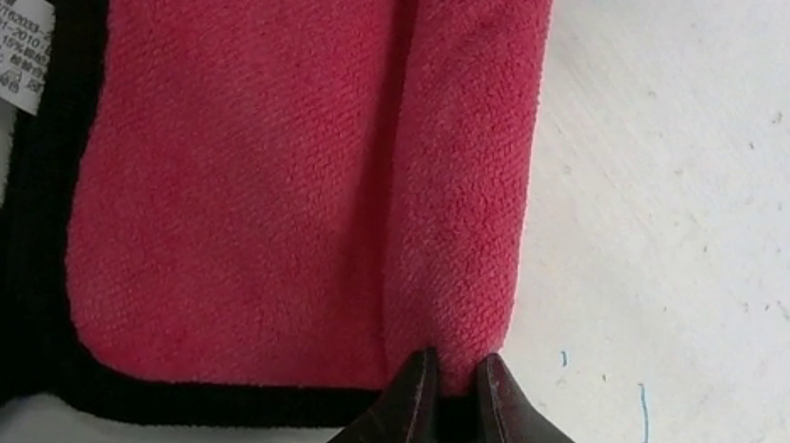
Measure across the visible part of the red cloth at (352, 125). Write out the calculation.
Actual span ≈ 9.2 cm
Edges: (102, 94), (528, 148)
Span in pixels = sqrt((528 - 102)^2 + (148 - 94)^2) = 429 px
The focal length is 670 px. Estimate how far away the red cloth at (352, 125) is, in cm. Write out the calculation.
Depth = focal length * actual span / span in pixels = 670 * 9.2 / 429 = 14.4 cm
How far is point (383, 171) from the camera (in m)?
0.160
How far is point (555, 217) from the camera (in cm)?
21.4
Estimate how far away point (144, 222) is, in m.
0.142
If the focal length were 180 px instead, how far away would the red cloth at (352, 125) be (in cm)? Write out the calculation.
Depth = focal length * actual span / span in pixels = 180 * 9.2 / 429 = 3.9 cm
